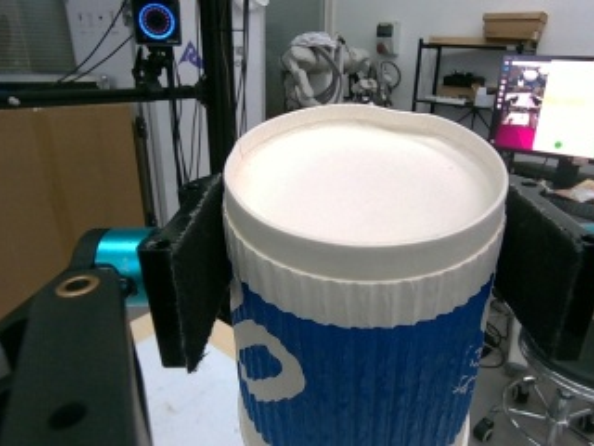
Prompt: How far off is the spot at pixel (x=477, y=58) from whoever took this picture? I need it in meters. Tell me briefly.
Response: The distance between the lens and the spot at pixel (x=477, y=58) is 3.01 m.

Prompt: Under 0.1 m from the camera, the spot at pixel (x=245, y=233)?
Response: Yes.

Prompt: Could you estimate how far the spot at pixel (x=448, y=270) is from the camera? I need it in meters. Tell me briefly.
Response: The spot at pixel (x=448, y=270) lies at roughly 0.07 m from the camera.

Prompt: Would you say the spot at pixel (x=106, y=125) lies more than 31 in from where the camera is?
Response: Yes.

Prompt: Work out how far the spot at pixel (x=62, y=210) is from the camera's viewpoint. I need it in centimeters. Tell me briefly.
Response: The range from the camera to the spot at pixel (x=62, y=210) is 186 cm.

